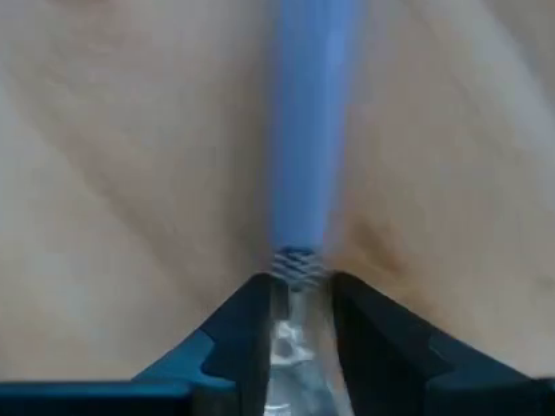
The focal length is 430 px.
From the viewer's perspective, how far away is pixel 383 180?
96 mm

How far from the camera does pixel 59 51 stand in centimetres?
9.4

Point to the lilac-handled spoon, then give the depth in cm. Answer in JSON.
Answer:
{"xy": [307, 96], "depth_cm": 9.1}

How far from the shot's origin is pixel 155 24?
0.091m

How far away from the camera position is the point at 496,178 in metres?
0.094

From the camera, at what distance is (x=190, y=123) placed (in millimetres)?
96

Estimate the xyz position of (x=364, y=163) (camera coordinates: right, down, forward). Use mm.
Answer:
(19, -10, 96)

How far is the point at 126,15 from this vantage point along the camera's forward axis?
0.297ft

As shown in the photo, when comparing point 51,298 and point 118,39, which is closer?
point 118,39

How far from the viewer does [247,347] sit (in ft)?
0.218

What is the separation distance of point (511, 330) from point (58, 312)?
11.7 centimetres

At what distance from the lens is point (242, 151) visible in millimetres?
97

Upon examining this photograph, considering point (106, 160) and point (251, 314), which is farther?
point (106, 160)

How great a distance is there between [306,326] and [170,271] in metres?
0.037

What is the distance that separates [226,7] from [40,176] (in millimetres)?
60

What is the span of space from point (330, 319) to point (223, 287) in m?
0.028

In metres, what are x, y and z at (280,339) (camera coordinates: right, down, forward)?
(0.001, 0.033, 0.107)
